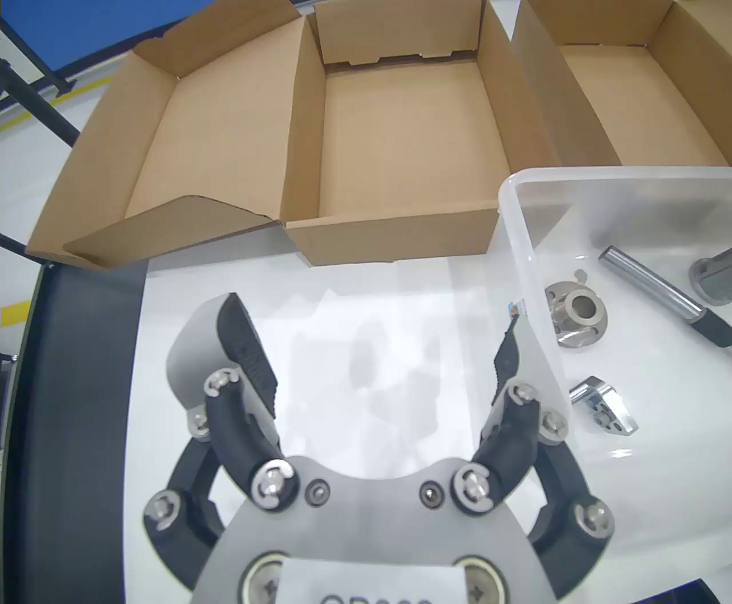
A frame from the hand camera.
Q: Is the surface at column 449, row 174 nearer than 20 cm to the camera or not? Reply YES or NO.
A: NO.
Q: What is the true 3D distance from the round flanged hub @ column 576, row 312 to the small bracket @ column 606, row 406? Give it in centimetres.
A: 7.1
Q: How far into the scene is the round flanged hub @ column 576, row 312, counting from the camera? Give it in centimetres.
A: 21.1
